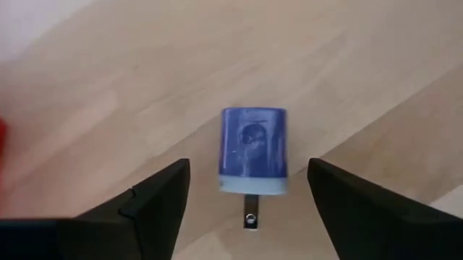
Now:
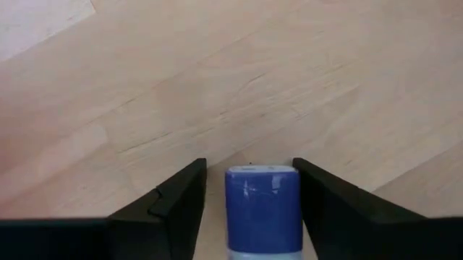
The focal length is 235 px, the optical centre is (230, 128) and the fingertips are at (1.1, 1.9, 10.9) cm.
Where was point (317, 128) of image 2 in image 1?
[306, 75]
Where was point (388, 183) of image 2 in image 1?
[380, 118]
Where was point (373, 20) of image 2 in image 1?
out of view
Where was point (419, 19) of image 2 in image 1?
out of view
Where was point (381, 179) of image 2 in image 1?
[373, 115]
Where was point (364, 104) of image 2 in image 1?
[349, 50]
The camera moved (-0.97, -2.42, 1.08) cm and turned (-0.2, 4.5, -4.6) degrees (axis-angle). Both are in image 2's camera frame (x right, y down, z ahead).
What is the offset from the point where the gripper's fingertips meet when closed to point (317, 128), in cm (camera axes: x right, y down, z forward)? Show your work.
Match in image 1: (306, 75)
Lens distortion: small
Without the rotation = (306, 75) rotated by (0.2, -4.5, 4.6) degrees = (290, 81)
Parallax in y = 81 - 128 = -47 px
Pixels from centre = 81 - 128 = -47 px
Depth = (focal length · move down - pixels from centre · move ahead) / parallax = (235 · (-2.42) - (-47) · 1.08) / (-47) = (-568.7 - (-50.76)) / (-47) = -517.94 / (-47) = 11.0 cm
Right of the camera = (x - centre x) · depth / focal length = (317 - 230) · 11.0 / 235 = 4.1 cm
Down from the camera = (y - centre y) · depth / focal length = (128 - 128) · 11.0 / 235 = 0.0 cm
From the fingertips = (right, down, depth) - fingertips = (4.1, 0.0, 11.0) - (1.1, 1.9, 10.9) = (3.0, -1.9, 0.1) cm
Between the fingers? maybe
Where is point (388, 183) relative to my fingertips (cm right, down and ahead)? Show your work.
Match in image 1: (380, 118)
Lens distortion: small
Without the rotation = (380, 118) rotated by (0.2, -4.5, 4.6) degrees = (356, 128)
Parallax in y = 128 - 183 = -55 px
Pixels from centre = 128 - 128 = 0 px
Depth = (focal length · move down - pixels from centre · move ahead) / parallax = (235 · (-2.42) - 0 · 1.08) / (-55) = (-568.7 - 0) / (-55) = -568.7 / (-55) = 10.3 cm
Right of the camera = (x - centre x) · depth / focal length = (388 - 230) · 10.3 / 235 = 6.9 cm
Down from the camera = (y - centre y) · depth / focal length = (183 - 128) · 10.3 / 235 = 2.4 cm
From the fingertips = (right, down, depth) - fingertips = (6.9, 2.4, 10.3) - (1.1, 1.9, 10.9) = (5.8, 0.5, -0.6) cm
Between the fingers? no
